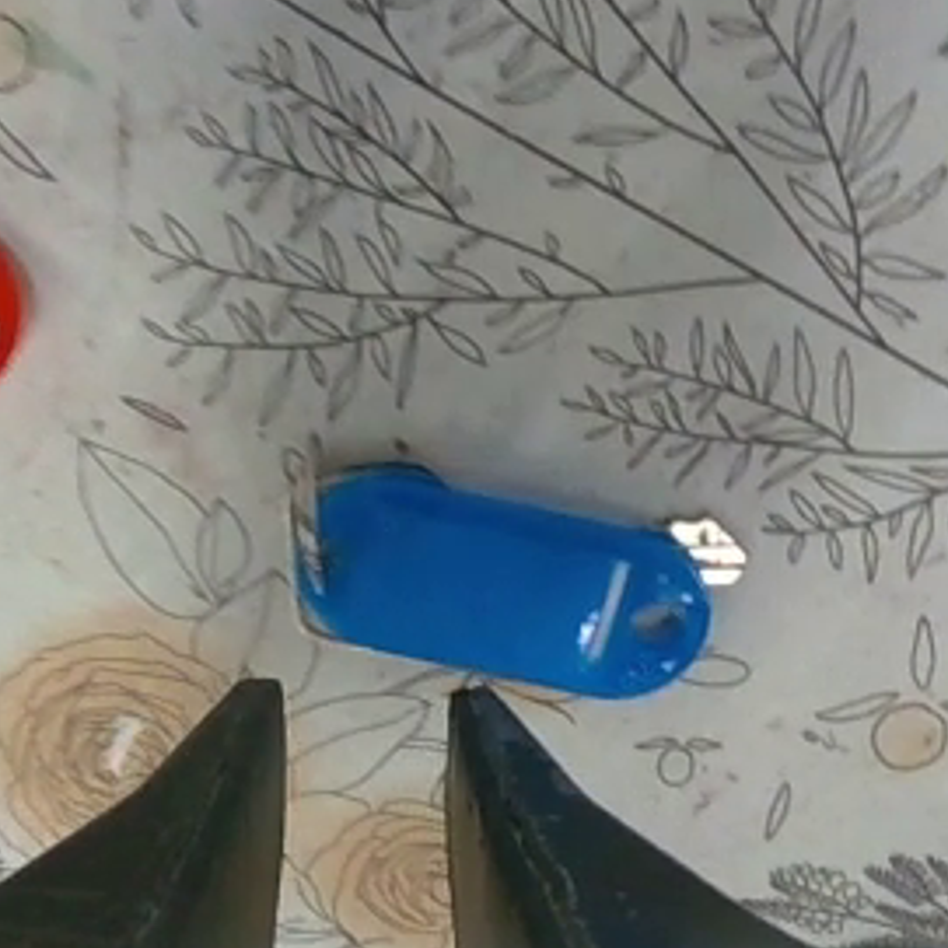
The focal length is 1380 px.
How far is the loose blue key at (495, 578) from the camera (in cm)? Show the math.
Real size ≈ 5.0 cm
Edges: (293, 540), (713, 620)
Size in pixels = √((713 - 293)² + (620 - 540)²) = 428 px
Depth = focal length · real size / size in pixels = 1380 · 5.0 / 428 = 16.1 cm
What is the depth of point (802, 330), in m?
0.15
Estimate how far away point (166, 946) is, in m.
0.08
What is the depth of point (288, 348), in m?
0.15
